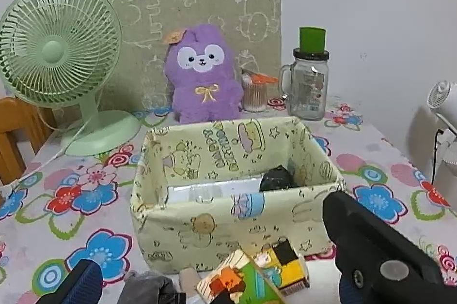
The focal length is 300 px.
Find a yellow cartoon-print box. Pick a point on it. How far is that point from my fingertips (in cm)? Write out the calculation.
Where the fingertips would meet: at (218, 256), depth ≈ 13.1 cm
Yellow cartoon-print box: at (195, 234), depth ≈ 26.2 cm
Ahead = object depth - fingertip depth = 26.2 - 13.1 = 13.1 cm
Right of the fingertips ≈ -2.1 cm
Down from the fingertips ≈ 1.5 cm
Straight-line distance = sqrt(ahead^2 + right^2 + down^2) = sqrt(13.1^2 + (-2.1)^2 + 1.5^2) = 13.4 cm
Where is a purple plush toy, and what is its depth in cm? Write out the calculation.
Pixel: (200, 64)
Opposite edges: (170, 82), (233, 68)
Size in the image = sqrt((233 - 170)^2 + (82 - 68)^2) = 65 px
Physical size ≈ 12.7 cm
Distance = focal length * physical size / size in the image = 300 * 12.7 / 65 = 58.6 cm
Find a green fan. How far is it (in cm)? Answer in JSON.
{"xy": [58, 38], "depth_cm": 36.0}
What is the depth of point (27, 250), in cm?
33.2
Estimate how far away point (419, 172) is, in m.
0.426
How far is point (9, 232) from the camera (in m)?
0.359
